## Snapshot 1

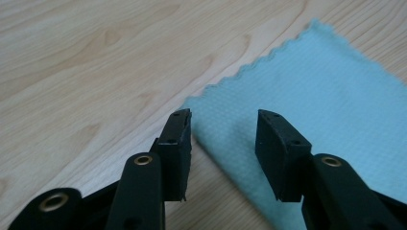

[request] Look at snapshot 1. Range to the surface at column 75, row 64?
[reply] Roughly 13.9 centimeters.
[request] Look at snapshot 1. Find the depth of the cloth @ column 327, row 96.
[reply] Roughly 12.9 centimeters.
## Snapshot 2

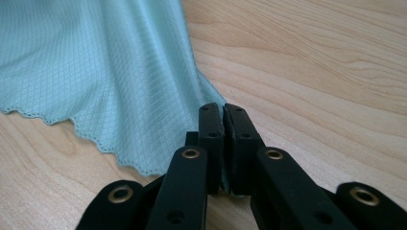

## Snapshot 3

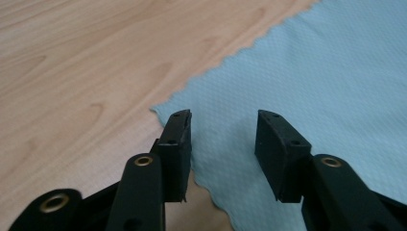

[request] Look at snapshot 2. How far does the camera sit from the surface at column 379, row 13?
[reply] Roughly 17.0 centimeters.
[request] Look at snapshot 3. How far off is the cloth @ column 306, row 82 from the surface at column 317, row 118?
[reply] Roughly 2.5 centimeters.
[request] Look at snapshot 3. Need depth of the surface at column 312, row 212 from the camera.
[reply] Roughly 6.3 centimeters.
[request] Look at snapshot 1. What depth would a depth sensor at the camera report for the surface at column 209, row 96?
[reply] Roughly 12.7 centimeters.
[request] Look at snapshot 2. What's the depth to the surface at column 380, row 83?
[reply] Roughly 13.4 centimeters.
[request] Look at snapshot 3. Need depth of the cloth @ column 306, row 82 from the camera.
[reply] Roughly 12.8 centimeters.
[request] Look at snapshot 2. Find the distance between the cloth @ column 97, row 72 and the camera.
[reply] Roughly 11.1 centimeters.
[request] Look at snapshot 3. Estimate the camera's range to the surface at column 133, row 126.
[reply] Roughly 12.1 centimeters.
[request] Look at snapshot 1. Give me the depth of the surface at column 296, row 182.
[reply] Roughly 7.2 centimeters.
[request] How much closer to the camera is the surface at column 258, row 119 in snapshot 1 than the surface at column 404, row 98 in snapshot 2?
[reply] 3.7 centimeters.
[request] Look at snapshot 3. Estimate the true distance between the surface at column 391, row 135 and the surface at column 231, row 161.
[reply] Roughly 8.8 centimeters.
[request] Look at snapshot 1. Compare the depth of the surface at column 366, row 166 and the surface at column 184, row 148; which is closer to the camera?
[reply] The surface at column 184, row 148.
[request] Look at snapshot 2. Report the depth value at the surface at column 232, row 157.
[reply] Roughly 7.8 centimeters.
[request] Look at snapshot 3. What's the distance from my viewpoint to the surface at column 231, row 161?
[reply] Roughly 10.9 centimeters.
